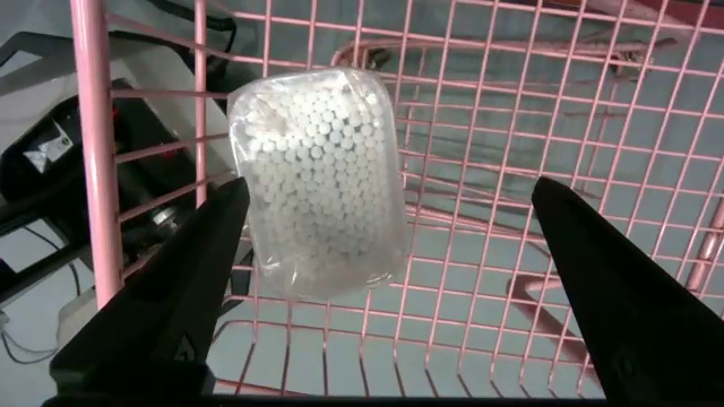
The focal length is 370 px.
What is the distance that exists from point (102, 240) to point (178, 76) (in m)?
0.565

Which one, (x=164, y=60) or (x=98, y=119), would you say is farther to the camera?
(x=164, y=60)

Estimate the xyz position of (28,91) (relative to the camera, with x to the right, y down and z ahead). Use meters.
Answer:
(-0.544, -0.186, 0.602)

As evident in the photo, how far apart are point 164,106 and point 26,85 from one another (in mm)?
216

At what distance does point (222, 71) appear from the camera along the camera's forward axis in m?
0.709

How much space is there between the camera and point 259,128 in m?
0.142

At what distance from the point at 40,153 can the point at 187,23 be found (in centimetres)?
37.6

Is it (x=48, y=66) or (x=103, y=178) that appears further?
(x=48, y=66)

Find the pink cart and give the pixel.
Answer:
(475, 271)

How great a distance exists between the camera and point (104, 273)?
0.406ft

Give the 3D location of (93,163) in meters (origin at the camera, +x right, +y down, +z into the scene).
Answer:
(-0.083, -0.013, 0.114)

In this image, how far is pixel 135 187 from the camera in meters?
0.685

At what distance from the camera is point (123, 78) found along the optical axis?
1.980 feet

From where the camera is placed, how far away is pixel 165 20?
2.406 feet

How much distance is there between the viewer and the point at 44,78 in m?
0.603

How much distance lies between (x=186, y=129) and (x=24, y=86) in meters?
0.258

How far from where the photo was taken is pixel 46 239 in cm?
86.9

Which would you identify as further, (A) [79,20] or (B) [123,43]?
(B) [123,43]
